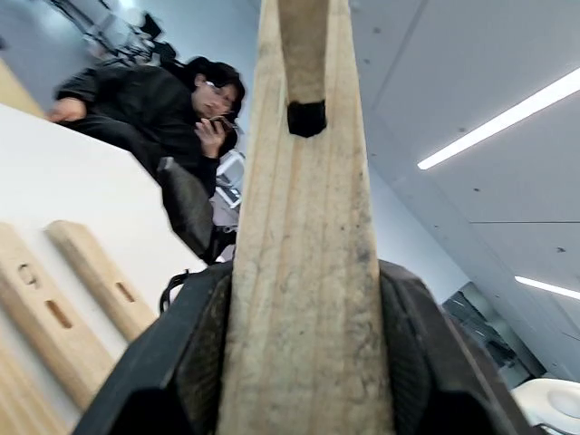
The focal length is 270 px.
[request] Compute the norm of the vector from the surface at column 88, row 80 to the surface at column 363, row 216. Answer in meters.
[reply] 1.307
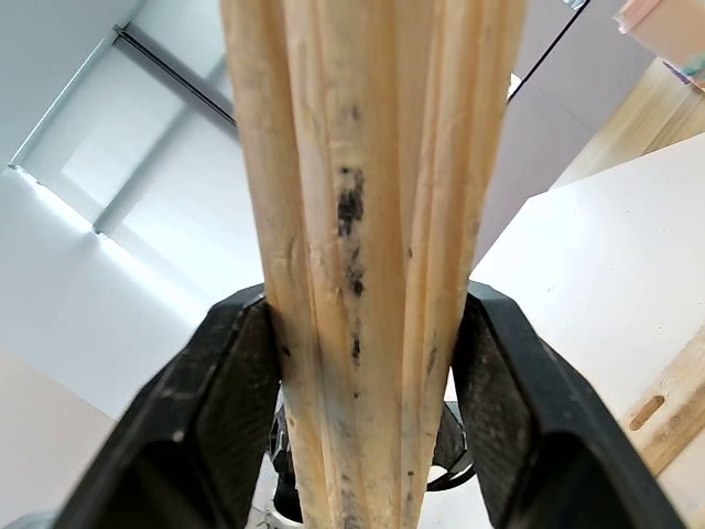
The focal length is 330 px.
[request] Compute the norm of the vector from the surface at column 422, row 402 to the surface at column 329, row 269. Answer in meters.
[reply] 0.039
